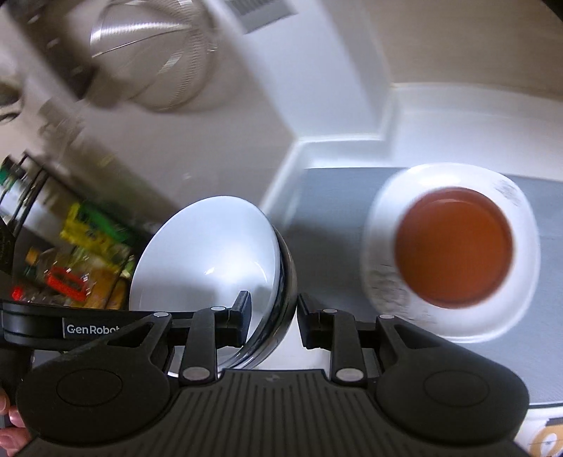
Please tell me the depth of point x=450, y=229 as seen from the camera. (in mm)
259 millimetres.
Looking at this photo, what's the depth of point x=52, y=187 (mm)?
463 millimetres.
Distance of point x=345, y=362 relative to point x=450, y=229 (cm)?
27.8 centimetres.
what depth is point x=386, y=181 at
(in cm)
34.8 centimetres.
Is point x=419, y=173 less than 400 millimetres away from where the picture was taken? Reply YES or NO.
YES.
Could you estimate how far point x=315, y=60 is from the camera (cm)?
27.6 centimetres.
